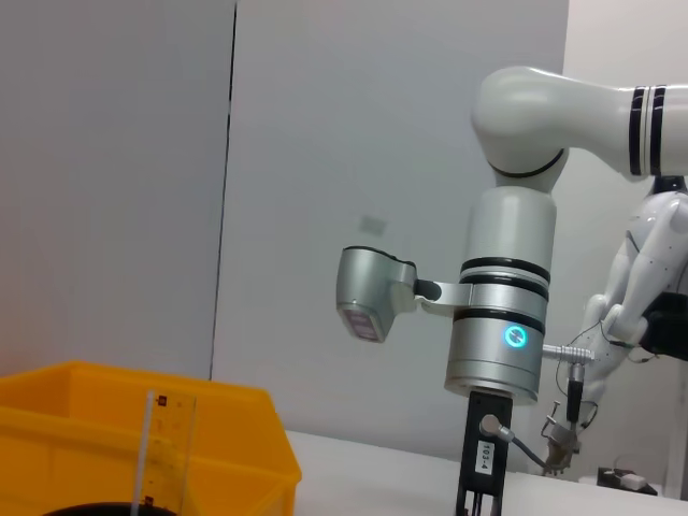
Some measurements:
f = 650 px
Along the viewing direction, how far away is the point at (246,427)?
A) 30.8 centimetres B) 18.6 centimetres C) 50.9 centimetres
C)
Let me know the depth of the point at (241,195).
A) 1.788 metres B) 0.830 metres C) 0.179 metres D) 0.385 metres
B)
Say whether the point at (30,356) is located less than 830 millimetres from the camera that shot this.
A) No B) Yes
B)
